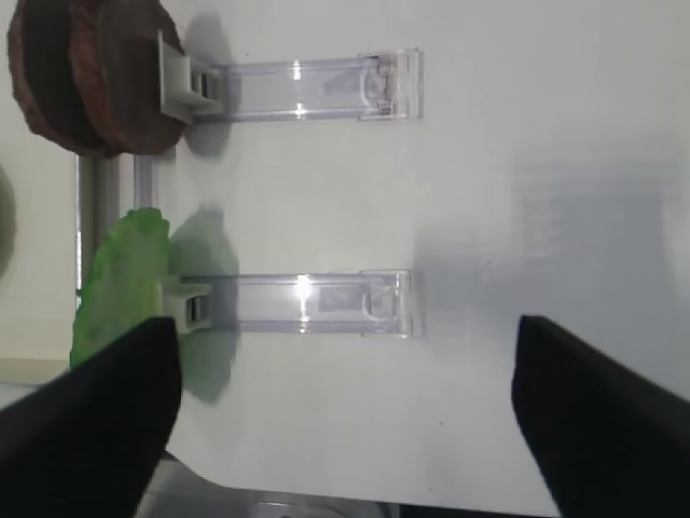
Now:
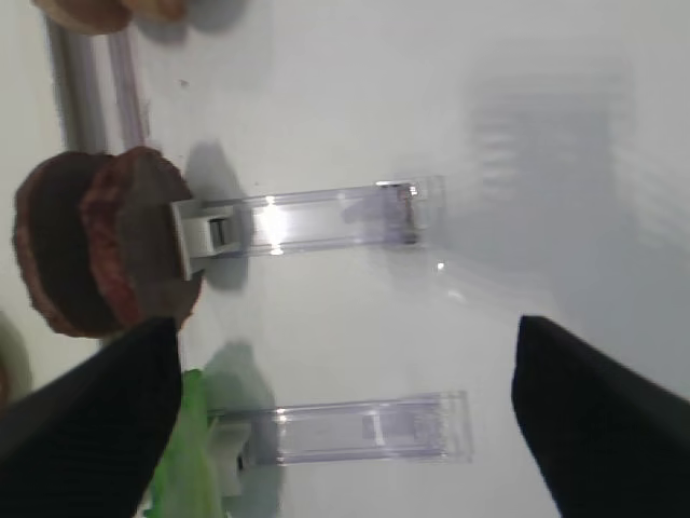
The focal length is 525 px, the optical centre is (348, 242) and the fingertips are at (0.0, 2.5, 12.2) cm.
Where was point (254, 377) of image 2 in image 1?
[222, 243]
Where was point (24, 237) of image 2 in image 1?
[17, 26]
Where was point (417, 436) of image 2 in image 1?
[372, 312]
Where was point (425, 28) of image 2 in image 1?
out of view
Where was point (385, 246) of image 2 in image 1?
[361, 119]
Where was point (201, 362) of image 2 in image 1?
[173, 222]
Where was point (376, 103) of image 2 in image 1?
out of view
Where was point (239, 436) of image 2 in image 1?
[198, 290]
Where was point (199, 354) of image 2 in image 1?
[173, 217]
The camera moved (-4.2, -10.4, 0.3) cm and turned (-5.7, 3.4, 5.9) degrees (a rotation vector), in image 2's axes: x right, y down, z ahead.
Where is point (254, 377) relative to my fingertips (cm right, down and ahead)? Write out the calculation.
In image 1: (222, 243)
Lens distortion: small
With the camera's turn undone = (222, 243) rotated by (5.7, -3.4, -5.9) degrees = (186, 205)
Shift in y = 205 - 377 = -172 px
Pixels from centre = 205 - 242 = -37 px
Depth = (focal length * move down - pixels from centre * move ahead) / shift = (525 * (-10.4) - (-37) * 0.3) / (-172) = (-5460 - (-11.1)) / (-172) = -5448.9 / (-172) = 31.7 cm
Right of the camera = (x - centre x) * depth / focal length = (254 - 348) * 31.7 / 525 = -5.7 cm
Down from the camera = (y - centre y) * depth / focal length = (377 - 242) * 31.7 / 525 = 8.2 cm
Offset = (right, down, depth) - fingertips = (-5.7, 8.2, 31.7) - (0.0, 2.5, 12.2) = (-5.7, 5.7, 19.5) cm
Would the fingertips close on that exact spot? no
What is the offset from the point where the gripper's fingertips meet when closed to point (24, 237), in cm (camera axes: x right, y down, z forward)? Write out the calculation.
In image 1: (17, 26)
Lens distortion: small
With the camera's turn undone = (17, 26) rotated by (5.7, -3.4, -5.9) degrees = (-71, -8)
Shift in y = -8 - 237 = -245 px
Pixels from centre = -8 - 242 = -250 px
Depth = (focal length * move down - pixels from centre * move ahead) / shift = (525 * (-10.4) - (-250) * 0.3) / (-245) = (-5460 - (-75)) / (-245) = -5385 / (-245) = 22.0 cm
Right of the camera: about -13.4 cm
Down from the camera: about -0.2 cm
Offset = (right, down, depth) - fingertips = (-13.4, -0.2, 22.0) - (0.0, 2.5, 12.2) = (-13.4, -2.7, 9.8) cm
Would the fingertips close on that exact spot? no
